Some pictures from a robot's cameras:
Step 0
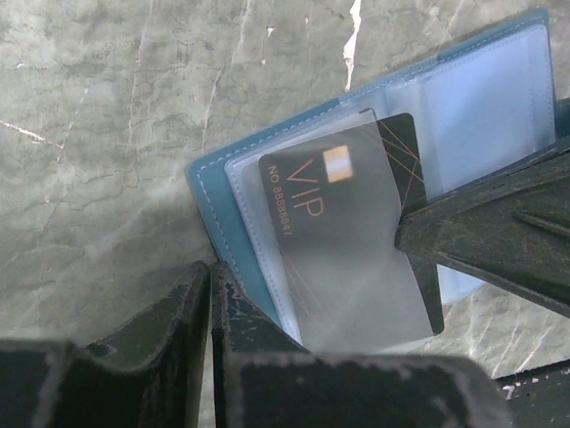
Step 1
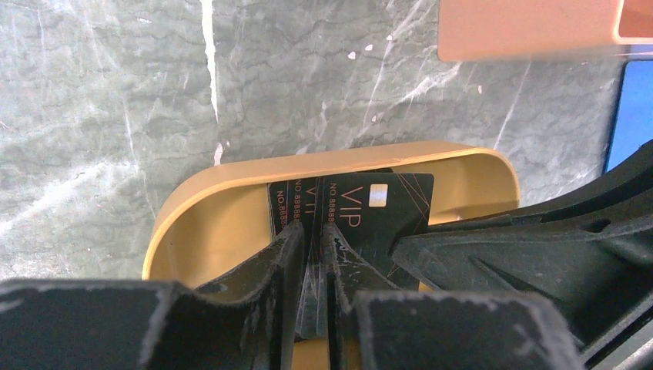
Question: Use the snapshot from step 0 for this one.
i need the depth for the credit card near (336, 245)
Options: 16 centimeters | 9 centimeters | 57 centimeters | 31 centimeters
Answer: 16 centimeters

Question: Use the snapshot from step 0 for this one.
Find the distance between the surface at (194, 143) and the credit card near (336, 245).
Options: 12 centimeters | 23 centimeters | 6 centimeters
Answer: 6 centimeters

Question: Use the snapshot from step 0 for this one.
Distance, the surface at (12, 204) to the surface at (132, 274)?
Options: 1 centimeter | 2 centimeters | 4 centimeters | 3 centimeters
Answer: 4 centimeters

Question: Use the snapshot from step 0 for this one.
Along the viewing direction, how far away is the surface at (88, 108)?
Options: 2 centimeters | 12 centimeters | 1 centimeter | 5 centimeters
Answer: 12 centimeters

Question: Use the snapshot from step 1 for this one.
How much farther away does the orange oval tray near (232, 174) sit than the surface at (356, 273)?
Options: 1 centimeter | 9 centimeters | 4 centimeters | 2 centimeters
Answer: 4 centimeters

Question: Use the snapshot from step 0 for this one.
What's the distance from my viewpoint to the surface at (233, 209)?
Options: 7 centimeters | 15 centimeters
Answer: 15 centimeters

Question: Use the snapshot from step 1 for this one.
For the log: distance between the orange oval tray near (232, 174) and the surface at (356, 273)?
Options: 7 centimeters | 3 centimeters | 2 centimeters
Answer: 7 centimeters

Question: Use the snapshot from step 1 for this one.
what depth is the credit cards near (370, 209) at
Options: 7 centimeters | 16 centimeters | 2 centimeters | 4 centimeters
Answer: 16 centimeters

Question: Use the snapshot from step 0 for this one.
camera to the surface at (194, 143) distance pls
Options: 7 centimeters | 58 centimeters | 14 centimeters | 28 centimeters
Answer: 14 centimeters

